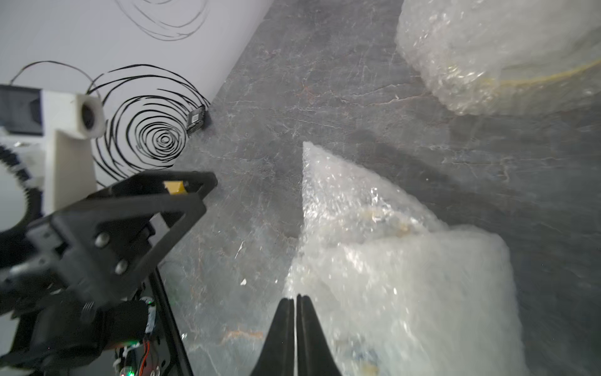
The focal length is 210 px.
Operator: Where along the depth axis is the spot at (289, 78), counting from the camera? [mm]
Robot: 382
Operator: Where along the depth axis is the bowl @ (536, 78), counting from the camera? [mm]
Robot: 146
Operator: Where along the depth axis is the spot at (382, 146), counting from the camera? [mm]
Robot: 250
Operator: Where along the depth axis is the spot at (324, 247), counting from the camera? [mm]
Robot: 171
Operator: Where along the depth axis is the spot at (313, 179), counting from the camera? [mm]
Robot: 189
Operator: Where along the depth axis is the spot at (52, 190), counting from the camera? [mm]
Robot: 133
